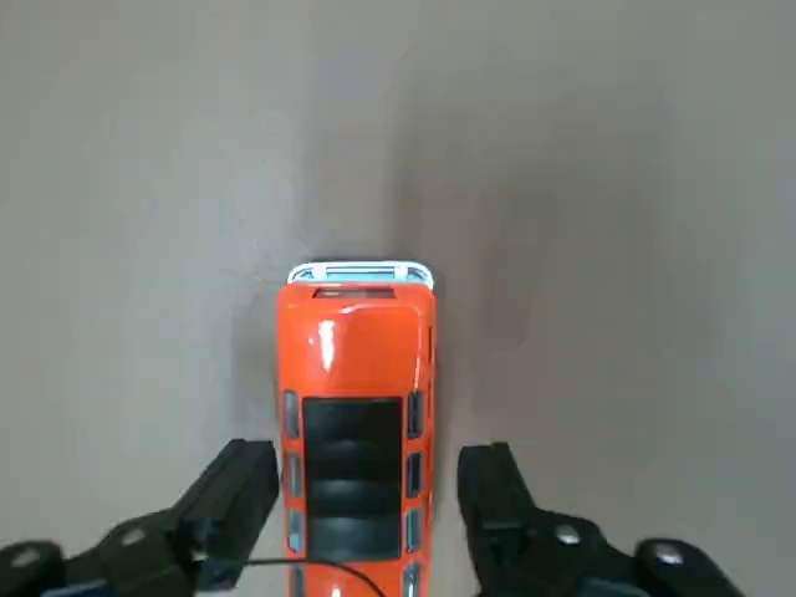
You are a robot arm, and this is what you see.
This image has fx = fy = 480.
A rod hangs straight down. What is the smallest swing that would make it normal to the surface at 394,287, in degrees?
79 deg
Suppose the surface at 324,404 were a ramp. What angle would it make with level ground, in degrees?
1 deg
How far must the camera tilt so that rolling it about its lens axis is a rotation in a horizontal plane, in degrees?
8 deg
